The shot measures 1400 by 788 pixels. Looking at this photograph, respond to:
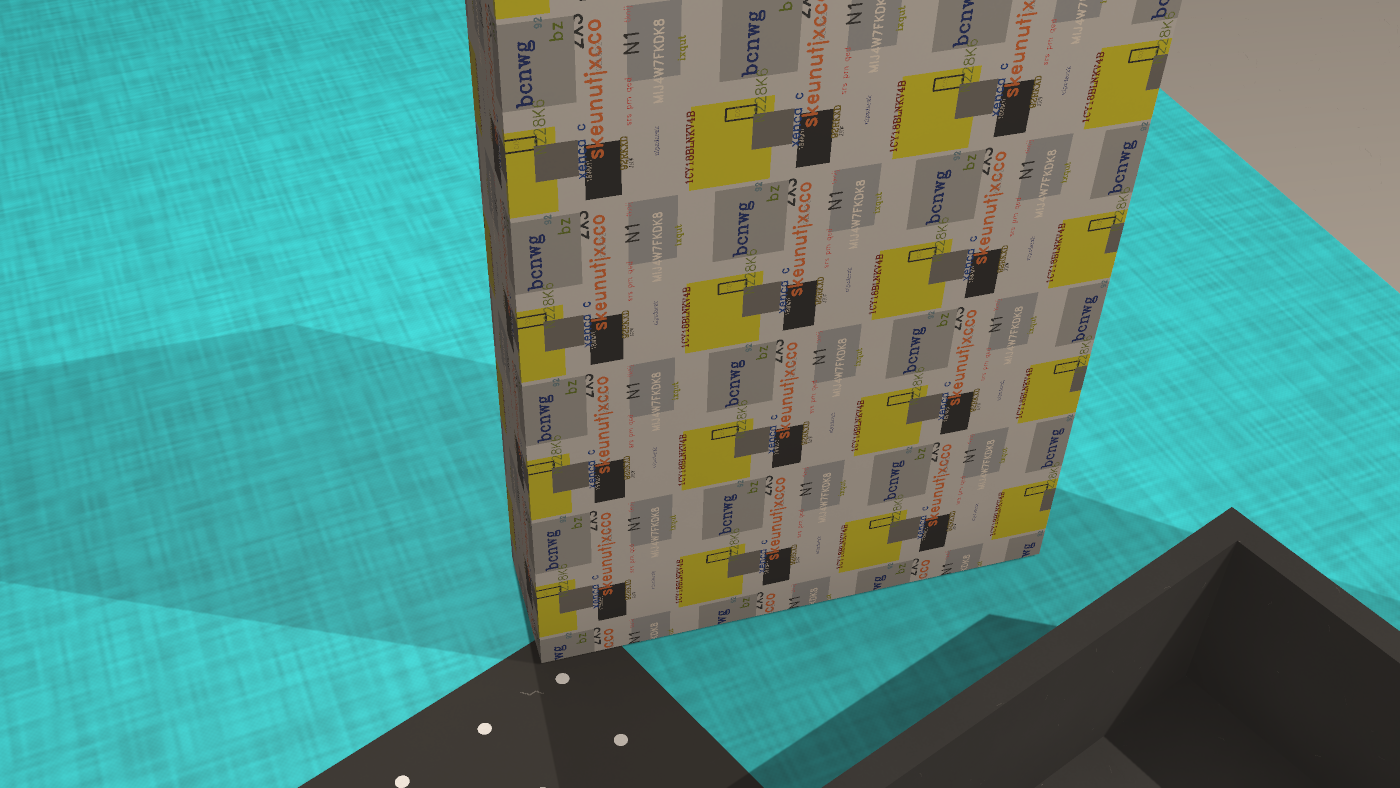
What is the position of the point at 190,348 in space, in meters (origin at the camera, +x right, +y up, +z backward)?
(-0.219, 0.020, -0.687)

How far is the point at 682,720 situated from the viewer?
1.813 feet

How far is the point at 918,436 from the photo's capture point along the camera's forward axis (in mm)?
544

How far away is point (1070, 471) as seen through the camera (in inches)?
25.43

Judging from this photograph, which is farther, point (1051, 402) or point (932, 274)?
point (1051, 402)

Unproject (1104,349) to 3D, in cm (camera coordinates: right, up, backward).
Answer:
(17.8, 2.0, -70.1)

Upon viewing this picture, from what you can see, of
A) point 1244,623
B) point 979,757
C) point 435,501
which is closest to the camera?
point 979,757

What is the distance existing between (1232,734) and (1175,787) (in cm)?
3.3

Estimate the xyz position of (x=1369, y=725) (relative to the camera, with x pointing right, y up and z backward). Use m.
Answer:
(0.212, -0.105, -0.505)

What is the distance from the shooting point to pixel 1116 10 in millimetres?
445

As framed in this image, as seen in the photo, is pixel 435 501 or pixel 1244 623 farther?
pixel 435 501

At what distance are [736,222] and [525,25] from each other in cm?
9.2

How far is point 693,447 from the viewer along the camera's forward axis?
515mm

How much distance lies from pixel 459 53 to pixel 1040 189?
1.527 feet

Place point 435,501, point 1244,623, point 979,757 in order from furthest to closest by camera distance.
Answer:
point 435,501 → point 1244,623 → point 979,757

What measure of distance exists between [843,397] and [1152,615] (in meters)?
0.120

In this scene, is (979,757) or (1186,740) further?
(1186,740)

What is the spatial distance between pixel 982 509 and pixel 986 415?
50 mm

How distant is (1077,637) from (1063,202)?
5.25 inches

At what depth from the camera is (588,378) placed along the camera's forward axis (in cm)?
48.1

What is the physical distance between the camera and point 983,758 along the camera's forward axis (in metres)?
0.485

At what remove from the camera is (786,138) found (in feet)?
1.450

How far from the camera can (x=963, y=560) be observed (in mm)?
600
